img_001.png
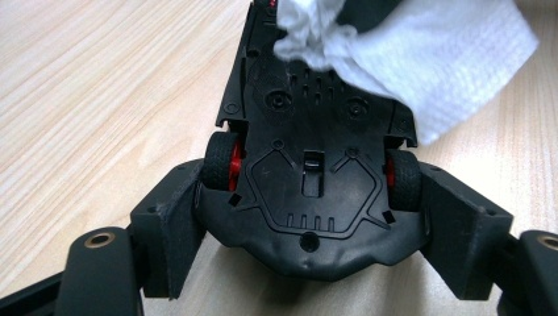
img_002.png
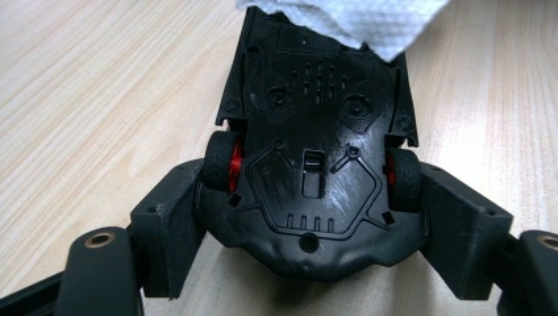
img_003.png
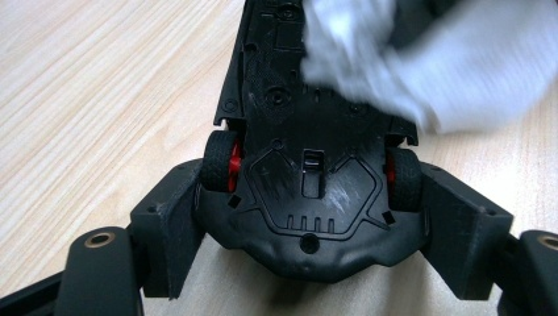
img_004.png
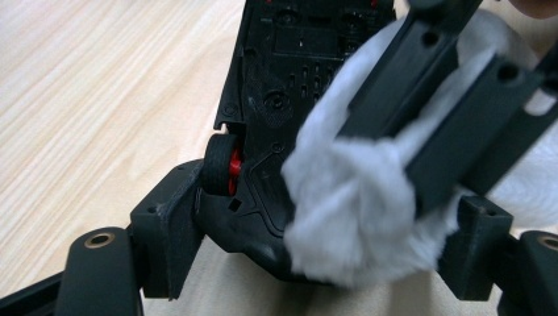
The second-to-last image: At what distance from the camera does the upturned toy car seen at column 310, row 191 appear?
7.6cm.
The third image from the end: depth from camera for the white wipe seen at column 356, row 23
9.5cm.
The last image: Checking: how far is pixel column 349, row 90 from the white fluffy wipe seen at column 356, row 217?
3.0cm.
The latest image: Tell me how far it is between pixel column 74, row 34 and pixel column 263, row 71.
20.7cm.
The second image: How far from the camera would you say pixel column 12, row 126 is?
16.9cm.
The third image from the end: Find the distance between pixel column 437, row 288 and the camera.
9.2cm.
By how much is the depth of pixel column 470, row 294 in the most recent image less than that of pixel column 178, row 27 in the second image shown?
13.5cm.
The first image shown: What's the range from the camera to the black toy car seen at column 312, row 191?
7.7cm.
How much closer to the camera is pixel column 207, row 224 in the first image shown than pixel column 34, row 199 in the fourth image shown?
6.9cm.
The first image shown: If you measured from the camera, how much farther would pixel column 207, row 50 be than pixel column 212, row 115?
3.1cm.
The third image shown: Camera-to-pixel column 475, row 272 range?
6.3cm.
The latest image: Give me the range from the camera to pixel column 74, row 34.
21.9cm.
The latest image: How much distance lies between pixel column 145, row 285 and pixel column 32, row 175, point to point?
13.4cm.
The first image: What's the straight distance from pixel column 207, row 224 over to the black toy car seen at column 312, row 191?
2.9cm.
